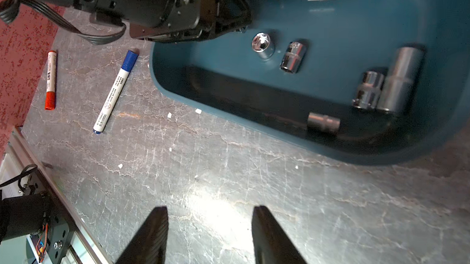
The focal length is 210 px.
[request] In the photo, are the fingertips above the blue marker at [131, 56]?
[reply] no
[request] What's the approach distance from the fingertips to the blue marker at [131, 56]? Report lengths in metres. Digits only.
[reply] 0.278
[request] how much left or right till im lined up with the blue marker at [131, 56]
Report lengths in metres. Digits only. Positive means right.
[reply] -0.128
